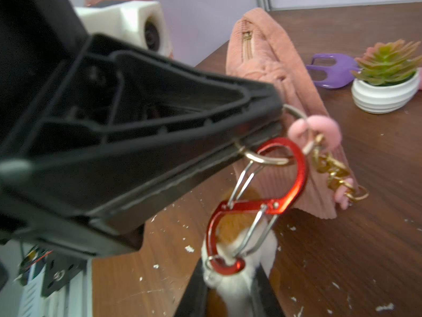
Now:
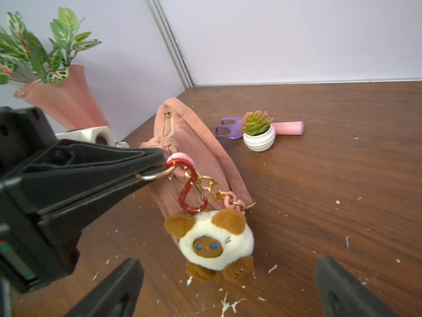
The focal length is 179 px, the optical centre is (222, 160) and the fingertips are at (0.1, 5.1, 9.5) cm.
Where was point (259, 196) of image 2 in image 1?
[368, 185]
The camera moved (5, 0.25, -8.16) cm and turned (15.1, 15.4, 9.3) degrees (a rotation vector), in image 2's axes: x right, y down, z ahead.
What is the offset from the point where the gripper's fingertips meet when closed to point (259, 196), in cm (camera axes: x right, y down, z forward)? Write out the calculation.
In image 1: (368, 185)
Lens distortion: small
Without the rotation = (368, 185) rotated by (-15.1, -15.4, -9.3) degrees = (311, 209)
Shift in x = 311 - 259 = 52 px
Pixels from centre = 311 - 222 = 89 px
Depth = (focal length · move right - pixels from centre · move ahead) / shift = (179 · 5 - 89 · (-8.16)) / 52 = (895 - (-726.24)) / 52 = 1621.24 / 52 = 31.2 cm
Right of the camera ≈ 6.3 cm
Down from the camera ≈ 6.0 cm
Offset = (right, down, depth) - fingertips = (6.3, 6.0, 31.2) - (0.1, 5.1, 9.5) = (6.2, 0.9, 21.7) cm
Between the fingers? no
